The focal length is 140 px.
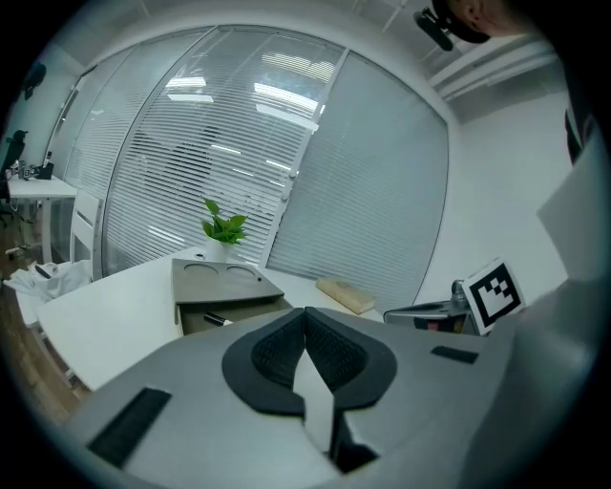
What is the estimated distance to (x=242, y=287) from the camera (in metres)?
0.30

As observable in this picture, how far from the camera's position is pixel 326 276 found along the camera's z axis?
2.338 feet

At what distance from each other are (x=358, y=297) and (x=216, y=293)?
0.47 metres

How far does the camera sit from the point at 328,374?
0.245ft

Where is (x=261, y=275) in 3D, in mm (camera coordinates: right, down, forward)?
(-129, 100, 414)

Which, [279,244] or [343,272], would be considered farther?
[343,272]

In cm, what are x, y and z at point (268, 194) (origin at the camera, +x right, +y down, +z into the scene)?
(-15.7, -21.1, 60.8)

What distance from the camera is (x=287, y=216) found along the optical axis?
2.099ft

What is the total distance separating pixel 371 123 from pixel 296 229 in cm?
77.0

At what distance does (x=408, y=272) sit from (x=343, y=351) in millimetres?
1025

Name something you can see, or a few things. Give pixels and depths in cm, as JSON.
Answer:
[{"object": "small potted plant", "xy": [223, 230], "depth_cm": 46.1}]

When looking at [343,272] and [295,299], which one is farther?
[343,272]

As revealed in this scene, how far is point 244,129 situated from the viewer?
545 mm

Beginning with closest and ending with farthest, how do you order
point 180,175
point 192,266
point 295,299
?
1. point 192,266
2. point 295,299
3. point 180,175

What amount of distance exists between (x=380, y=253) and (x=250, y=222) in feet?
2.30

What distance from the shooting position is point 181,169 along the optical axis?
514 millimetres

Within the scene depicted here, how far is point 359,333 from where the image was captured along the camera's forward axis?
0.224 ft

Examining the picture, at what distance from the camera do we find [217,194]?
0.57 metres
